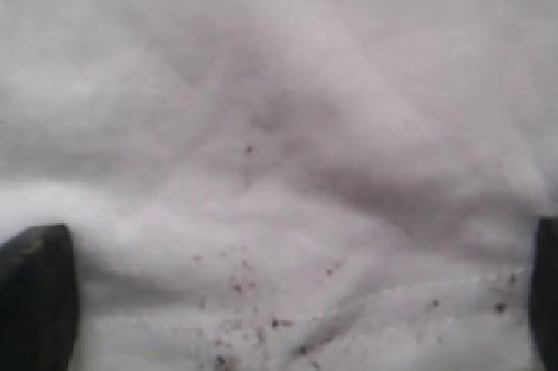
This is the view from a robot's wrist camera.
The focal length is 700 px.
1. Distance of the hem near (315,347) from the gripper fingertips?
1.3 cm.
